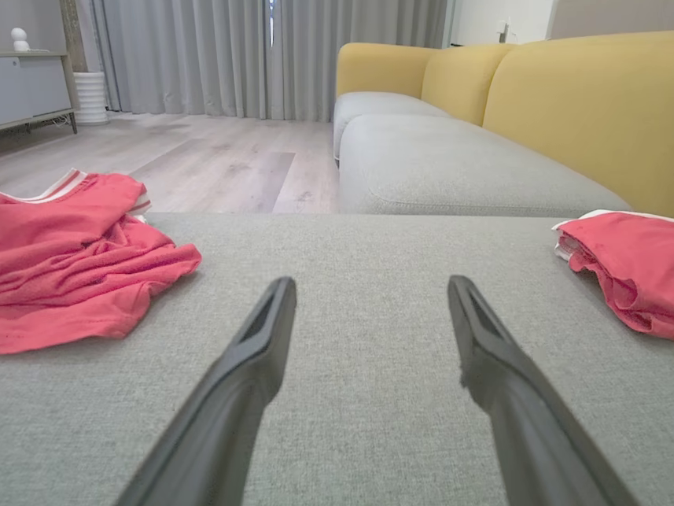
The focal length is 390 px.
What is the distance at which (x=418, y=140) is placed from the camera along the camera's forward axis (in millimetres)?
1013

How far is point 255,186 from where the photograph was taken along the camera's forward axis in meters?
1.79

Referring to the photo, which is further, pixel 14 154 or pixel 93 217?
pixel 14 154

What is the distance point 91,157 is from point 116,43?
191.2cm

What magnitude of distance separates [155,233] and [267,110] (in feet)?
11.79

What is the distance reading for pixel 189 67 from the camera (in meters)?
3.50

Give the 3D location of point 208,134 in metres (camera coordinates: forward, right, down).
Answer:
(2.848, -0.922, -0.850)

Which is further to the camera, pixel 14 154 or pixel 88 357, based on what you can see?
pixel 14 154

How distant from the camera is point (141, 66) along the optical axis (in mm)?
3487

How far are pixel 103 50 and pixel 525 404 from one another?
4.31m

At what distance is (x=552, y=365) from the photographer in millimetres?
234

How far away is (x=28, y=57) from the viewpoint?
2.19 metres

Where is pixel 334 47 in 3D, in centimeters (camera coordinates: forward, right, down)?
(342.5, -1.8, -182.6)

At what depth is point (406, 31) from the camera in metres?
3.38

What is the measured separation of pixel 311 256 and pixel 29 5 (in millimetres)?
3460

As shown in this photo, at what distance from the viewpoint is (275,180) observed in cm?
189.4

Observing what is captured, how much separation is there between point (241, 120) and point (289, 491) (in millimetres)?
3600

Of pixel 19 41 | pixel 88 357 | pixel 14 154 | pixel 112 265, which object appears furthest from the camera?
pixel 19 41

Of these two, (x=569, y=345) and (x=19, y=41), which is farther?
(x=19, y=41)

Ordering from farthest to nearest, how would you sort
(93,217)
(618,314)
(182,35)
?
(182,35), (93,217), (618,314)

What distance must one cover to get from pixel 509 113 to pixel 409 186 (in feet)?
3.08

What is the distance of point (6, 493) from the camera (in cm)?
17.2

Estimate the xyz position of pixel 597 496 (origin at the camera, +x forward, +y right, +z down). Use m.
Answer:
(0.049, 0.036, 0.034)
